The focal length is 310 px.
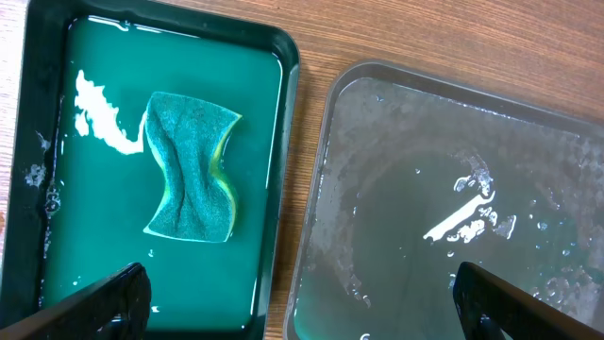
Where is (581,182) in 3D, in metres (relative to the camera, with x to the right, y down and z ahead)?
(0.329, 0.014, 0.357)

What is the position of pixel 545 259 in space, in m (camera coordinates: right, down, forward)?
(0.282, 0.103, 0.353)

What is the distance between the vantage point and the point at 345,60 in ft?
0.948

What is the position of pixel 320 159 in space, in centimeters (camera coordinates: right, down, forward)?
(1.6, -1.1, 28.8)

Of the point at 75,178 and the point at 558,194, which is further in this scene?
the point at 558,194

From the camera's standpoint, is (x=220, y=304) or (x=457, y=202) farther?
(x=457, y=202)

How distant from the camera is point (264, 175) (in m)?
0.276

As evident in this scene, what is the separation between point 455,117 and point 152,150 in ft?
0.945

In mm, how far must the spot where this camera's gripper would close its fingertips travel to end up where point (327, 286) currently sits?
219

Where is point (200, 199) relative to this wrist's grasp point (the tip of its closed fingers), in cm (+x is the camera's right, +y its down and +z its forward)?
(-7.8, -1.2, 14.2)

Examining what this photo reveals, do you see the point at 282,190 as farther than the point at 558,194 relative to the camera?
No

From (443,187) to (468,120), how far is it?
7.6 cm

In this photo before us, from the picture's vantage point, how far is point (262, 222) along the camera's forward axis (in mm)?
278

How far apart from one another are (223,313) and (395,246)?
178 mm

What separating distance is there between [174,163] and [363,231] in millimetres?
185

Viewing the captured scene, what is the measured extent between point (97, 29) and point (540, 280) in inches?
20.21

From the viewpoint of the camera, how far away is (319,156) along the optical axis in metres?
0.288

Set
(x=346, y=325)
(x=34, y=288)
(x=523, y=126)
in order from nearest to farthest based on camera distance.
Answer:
(x=34, y=288) → (x=346, y=325) → (x=523, y=126)

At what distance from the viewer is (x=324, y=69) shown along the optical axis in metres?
0.285

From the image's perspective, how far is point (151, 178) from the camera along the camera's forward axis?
0.839 feet

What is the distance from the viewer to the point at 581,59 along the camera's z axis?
1.150 ft

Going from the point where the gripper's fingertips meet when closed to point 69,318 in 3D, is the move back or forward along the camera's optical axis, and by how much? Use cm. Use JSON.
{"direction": "back", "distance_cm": 3.1}

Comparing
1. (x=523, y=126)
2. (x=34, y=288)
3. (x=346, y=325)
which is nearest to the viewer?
(x=34, y=288)

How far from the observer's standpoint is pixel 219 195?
0.241 m

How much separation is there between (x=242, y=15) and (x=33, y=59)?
15.7 centimetres

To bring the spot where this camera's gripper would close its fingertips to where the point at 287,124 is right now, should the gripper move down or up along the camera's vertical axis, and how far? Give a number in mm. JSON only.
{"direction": "up", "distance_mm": 74}

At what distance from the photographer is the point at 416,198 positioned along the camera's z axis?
313mm
